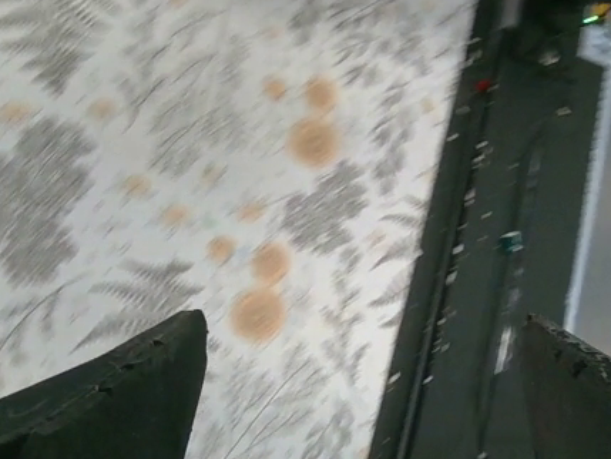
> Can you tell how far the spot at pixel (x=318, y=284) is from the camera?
Approximately 487 mm
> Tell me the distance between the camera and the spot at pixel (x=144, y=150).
Approximately 474 mm
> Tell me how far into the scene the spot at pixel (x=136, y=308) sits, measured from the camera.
Approximately 453 mm
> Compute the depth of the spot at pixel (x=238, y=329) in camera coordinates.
Approximately 467 mm
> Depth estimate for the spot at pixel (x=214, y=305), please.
Approximately 466 mm
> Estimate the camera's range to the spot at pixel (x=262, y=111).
Approximately 501 mm
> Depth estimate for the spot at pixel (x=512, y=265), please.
Approximately 527 mm
